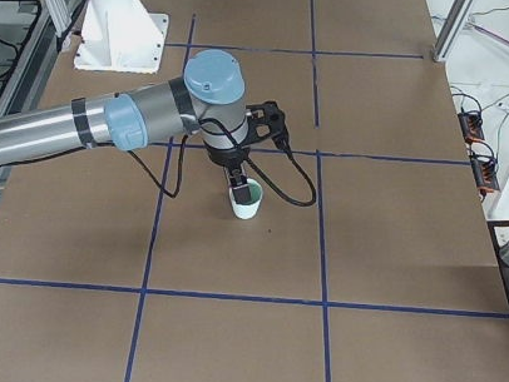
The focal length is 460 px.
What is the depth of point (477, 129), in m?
1.38
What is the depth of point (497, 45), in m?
1.64
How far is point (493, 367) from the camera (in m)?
0.93
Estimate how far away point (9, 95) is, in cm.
233.7
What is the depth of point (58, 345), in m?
0.96
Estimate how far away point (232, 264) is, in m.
1.06
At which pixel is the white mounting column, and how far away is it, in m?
(115, 31), 1.360 m
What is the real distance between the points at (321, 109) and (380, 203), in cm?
33.1
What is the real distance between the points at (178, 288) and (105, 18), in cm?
79.7
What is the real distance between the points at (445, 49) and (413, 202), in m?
0.52
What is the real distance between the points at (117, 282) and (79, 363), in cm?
17.7
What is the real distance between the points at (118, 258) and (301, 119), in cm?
61.9
